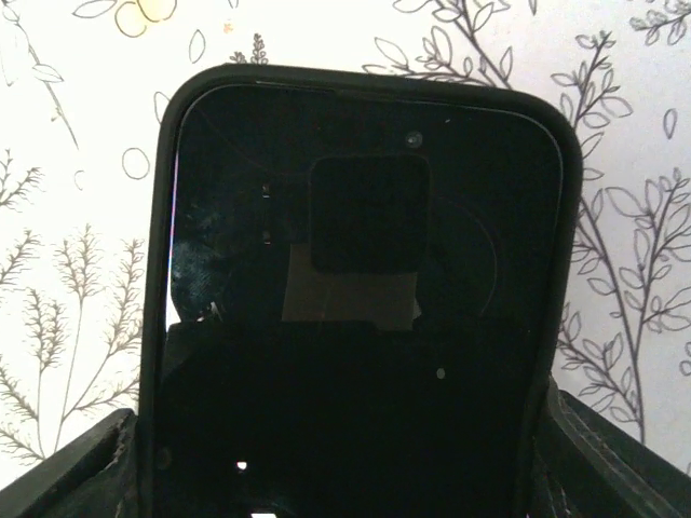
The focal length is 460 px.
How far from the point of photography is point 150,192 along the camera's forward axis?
0.092m

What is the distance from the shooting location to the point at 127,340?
0.310 feet

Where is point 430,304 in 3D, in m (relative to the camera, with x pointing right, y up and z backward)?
(0.015, -0.008, -0.085)

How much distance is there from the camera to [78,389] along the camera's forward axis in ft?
0.312

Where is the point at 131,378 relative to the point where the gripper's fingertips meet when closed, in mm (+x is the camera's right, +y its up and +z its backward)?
(-43, 10, 0)

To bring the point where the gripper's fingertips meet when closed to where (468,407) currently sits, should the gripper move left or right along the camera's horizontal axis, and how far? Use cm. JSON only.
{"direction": "right", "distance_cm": 2.5}

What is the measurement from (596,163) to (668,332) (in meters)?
0.039

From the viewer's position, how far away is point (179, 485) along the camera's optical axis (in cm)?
8.7

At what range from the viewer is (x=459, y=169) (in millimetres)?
83

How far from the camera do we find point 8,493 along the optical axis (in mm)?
59

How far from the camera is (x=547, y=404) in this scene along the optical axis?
0.288 ft

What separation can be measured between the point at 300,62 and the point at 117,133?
0.039 m

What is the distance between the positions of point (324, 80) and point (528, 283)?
52 mm

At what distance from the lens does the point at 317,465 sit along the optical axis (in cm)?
8.7

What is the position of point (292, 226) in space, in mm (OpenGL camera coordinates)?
(-10, 6, -82)

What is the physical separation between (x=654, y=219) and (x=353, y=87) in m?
0.068

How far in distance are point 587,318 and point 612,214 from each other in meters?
0.022

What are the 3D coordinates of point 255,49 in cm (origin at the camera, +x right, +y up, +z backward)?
(-1.8, 4.1, -9.0)

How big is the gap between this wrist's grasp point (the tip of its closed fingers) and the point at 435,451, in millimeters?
20

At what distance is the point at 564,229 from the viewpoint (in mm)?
86

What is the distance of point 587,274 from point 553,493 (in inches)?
1.70
